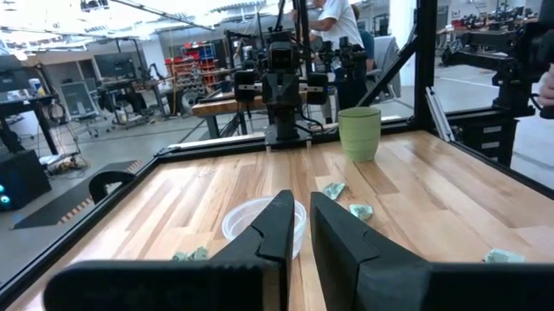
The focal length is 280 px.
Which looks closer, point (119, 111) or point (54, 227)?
point (54, 227)

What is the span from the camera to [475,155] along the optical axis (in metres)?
0.556

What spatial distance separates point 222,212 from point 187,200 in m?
0.105

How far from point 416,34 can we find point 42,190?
3.554 m

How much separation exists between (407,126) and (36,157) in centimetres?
348.7

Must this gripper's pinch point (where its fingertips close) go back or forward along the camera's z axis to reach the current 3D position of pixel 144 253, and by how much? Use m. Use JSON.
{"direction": "forward", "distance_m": 0.303}

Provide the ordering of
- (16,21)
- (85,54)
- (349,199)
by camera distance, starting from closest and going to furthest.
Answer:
(349,199) < (16,21) < (85,54)

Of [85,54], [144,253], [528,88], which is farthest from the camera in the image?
[85,54]

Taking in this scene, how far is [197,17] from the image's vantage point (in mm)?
4513

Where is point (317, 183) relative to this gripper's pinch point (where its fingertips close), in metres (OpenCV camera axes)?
(0.063, 0.030, 0.433)

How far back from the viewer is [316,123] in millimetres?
854

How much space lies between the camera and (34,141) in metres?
3.597

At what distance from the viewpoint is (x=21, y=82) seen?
10.825 feet

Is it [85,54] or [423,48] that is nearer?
[423,48]

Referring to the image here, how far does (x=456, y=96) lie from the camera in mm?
3251

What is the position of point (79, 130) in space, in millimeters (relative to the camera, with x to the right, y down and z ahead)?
(-3320, -466, 4608)

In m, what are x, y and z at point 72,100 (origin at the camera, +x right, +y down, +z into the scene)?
(-2.828, -0.786, 3.791)

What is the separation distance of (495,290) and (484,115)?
2.749 feet

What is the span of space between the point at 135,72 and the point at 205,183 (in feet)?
16.015

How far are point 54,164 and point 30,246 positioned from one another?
66.50 inches

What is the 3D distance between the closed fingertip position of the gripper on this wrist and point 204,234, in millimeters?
363

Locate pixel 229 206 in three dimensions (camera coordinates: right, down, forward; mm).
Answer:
(-90, 87, 510)

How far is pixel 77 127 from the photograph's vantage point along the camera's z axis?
4669 mm

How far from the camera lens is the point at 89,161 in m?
3.350

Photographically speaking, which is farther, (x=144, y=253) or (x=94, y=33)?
(x=94, y=33)

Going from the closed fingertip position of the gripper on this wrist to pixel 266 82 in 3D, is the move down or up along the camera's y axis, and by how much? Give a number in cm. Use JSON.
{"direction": "up", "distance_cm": 16.7}

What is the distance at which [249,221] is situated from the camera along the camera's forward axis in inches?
14.78
